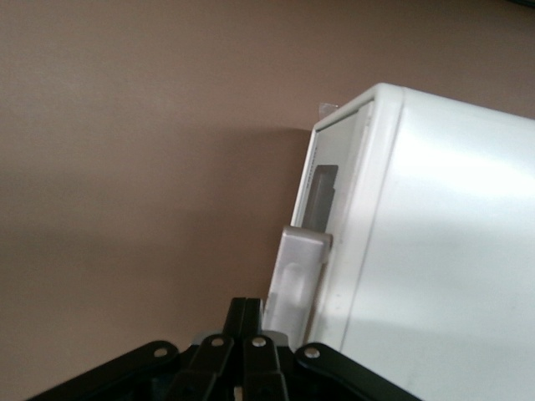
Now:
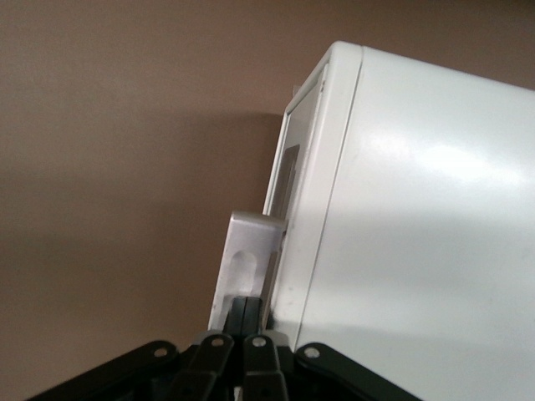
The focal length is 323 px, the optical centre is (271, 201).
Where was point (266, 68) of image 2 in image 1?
[294, 86]
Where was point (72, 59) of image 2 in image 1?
[116, 79]
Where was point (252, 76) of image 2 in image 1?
[281, 94]
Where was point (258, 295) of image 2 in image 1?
[306, 300]
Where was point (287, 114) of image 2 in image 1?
[316, 131]
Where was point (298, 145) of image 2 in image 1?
[334, 166]
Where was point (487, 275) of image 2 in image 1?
[510, 285]
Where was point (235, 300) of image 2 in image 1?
on the gripper
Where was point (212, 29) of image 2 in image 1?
[245, 50]
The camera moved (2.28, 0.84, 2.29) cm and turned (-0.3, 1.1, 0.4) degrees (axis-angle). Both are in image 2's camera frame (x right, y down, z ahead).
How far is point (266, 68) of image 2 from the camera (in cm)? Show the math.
Same point in image 1: (294, 86)
Lens distortion: small
With the camera's turn undone = (294, 86) rotated by (0.3, -1.1, -0.4) degrees = (287, 84)
Disparity in x = 287 − 266 = 21 px
Pixels from centre = 287 − 271 = 16 px
Depth = (focal length × move right − pixels from centre × move ahead) / disparity = (323 × 2.28 − 16 × 2.29) / 21 = (736.44 − 36.64) / 21 = 699.8 / 21 = 33.3 cm
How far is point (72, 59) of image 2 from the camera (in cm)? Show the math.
Same point in image 1: (116, 79)
Lens distortion: small
With the camera's turn undone = (116, 79) rotated by (0.3, -1.1, -0.4) degrees = (107, 77)
Disparity in x = 107 − 72 = 35 px
Pixels from centre = 107 − 271 = -164 px
Depth = (focal length × move right − pixels from centre × move ahead) / disparity = (323 × 2.28 − (-164) × 2.29) / 35 = (736.44 − (-375.56)) / 35 = 1112 / 35 = 31.8 cm
